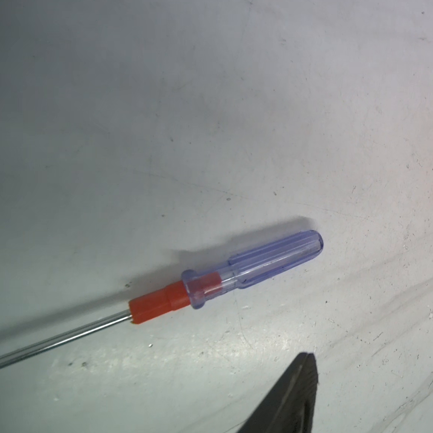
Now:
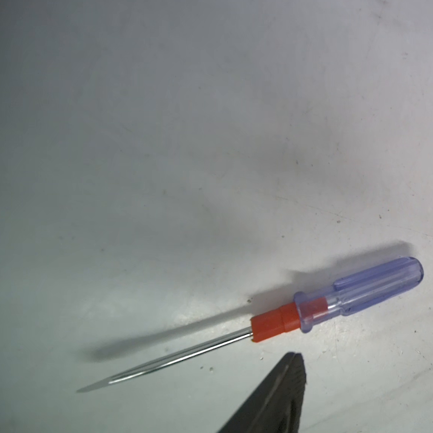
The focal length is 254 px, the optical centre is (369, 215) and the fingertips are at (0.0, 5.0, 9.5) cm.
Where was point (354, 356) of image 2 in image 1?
[263, 332]
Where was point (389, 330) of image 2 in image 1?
[298, 303]
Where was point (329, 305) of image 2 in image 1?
[222, 280]
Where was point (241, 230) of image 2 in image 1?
[110, 210]
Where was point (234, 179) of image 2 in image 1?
[93, 156]
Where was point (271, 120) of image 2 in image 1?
[135, 96]
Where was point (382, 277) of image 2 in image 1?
[281, 250]
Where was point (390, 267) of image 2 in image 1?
[289, 240]
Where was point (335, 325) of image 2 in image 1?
[235, 301]
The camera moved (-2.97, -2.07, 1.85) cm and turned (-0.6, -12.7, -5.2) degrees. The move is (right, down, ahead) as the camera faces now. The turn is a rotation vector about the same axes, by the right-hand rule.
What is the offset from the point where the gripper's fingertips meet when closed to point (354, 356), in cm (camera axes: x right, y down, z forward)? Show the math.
In image 1: (263, 332)
Lens distortion: small
Without the rotation = (263, 332) rotated by (0.6, 12.7, 5.2) degrees = (316, 314)
Shift in y = 314 - 356 = -42 px
Pixels from centre = 314 - 215 = 99 px
Depth = (focal length * move down - pixels from centre * move ahead) / shift = (254 * (-2.07) - 99 * 1.85) / (-42) = (-525.78 - 183.15) / (-42) = -708.93 / (-42) = 16.9 cm
Right of the camera: about -1.0 cm
Down from the camera: about 8.7 cm
From the fingertips = (right, down, depth) - fingertips = (-1.0, 8.7, 16.9) - (0.0, 5.0, 9.5) = (-1.0, 3.7, 7.4) cm
Between the fingers? no
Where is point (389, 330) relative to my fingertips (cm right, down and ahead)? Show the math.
In image 1: (298, 303)
Lens distortion: small
Without the rotation = (298, 303) rotated by (0.6, 12.7, 5.2) degrees = (349, 293)
Shift in x = 349 - 389 = -40 px
Pixels from centre = 349 - 369 = -20 px
Depth = (focal length * move right - pixels from centre * move ahead) / shift = (254 * (-2.97) - (-20) * 1.85) / (-40) = (-754.38 - (-37)) / (-40) = -717.38 / (-40) = 17.9 cm
Right of the camera: about 1.3 cm
Down from the camera: about 7.6 cm
From the fingertips = (right, down, depth) - fingertips = (1.3, 7.6, 17.9) - (0.0, 5.0, 9.5) = (1.3, 2.6, 8.4) cm
Between the fingers? no
